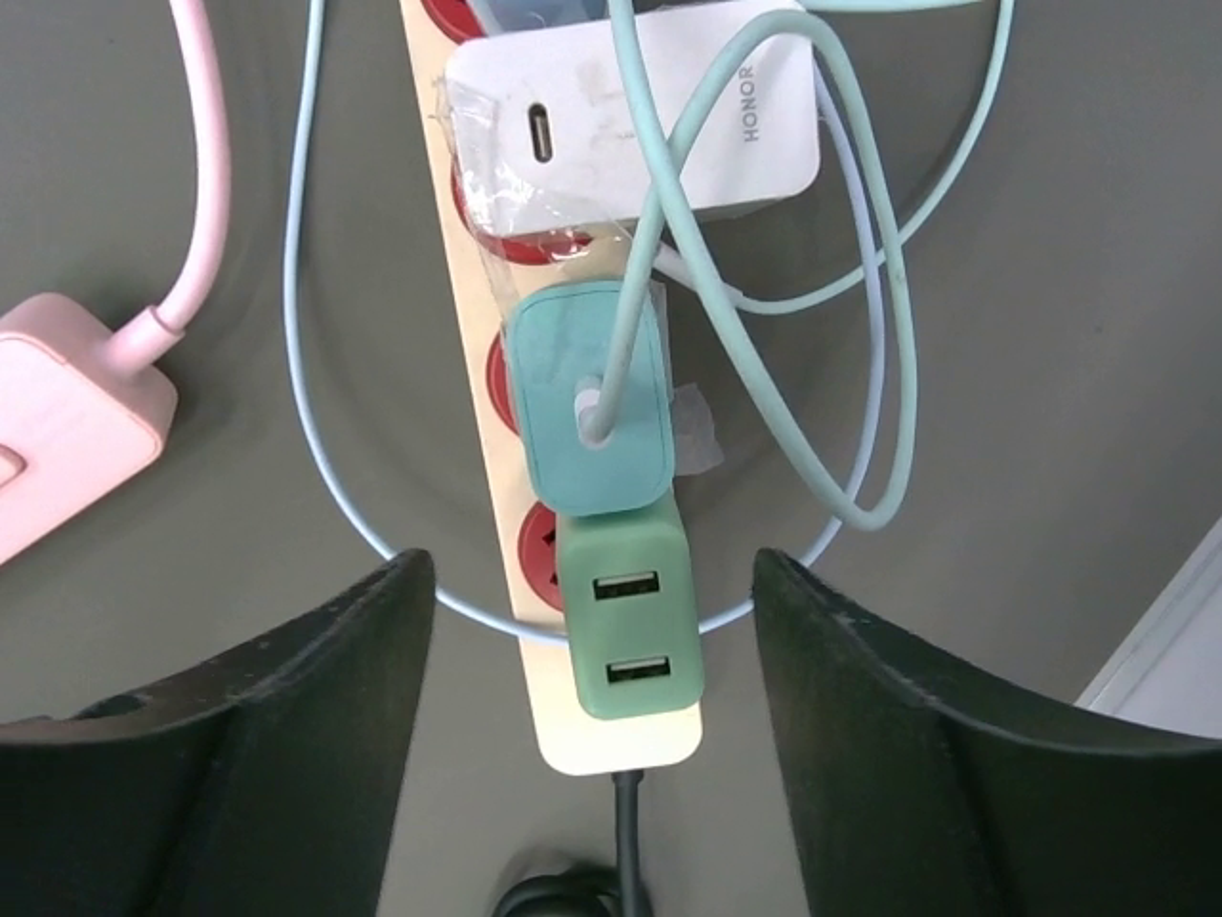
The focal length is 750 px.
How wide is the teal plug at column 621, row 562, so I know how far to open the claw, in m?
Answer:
Probably around 0.025 m.
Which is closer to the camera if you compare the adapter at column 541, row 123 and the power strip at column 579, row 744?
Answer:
The adapter is closer to the camera.
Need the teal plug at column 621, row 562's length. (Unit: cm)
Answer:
About 4.1 cm, I think.
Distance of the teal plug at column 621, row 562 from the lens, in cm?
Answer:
Somewhere near 14.3 cm.
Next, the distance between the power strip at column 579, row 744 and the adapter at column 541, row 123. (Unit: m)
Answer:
Best guess: 0.159 m.
